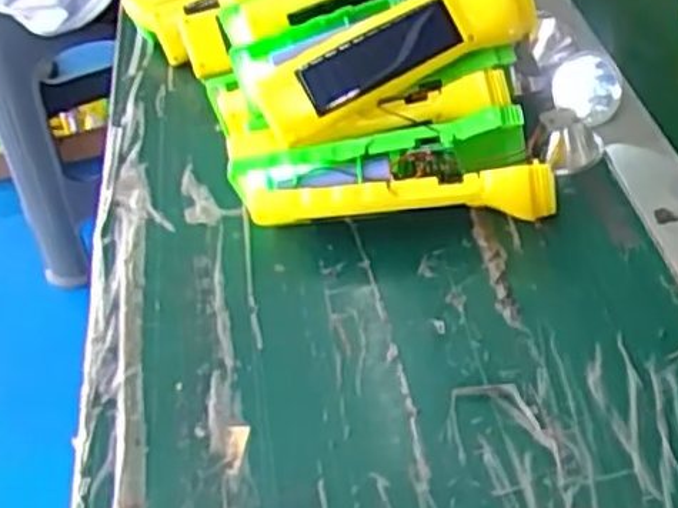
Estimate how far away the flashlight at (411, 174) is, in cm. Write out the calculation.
Edges: (228, 181), (555, 172)
True span: about 18.0 cm
Apparent span = sqrt((555 - 228)^2 + (181 - 172)^2) = 327 px
Focal length: about 910 px
Distance from the camera = focal length * true span / apparent span = 910 * 18.0 / 327 = 50.1 cm
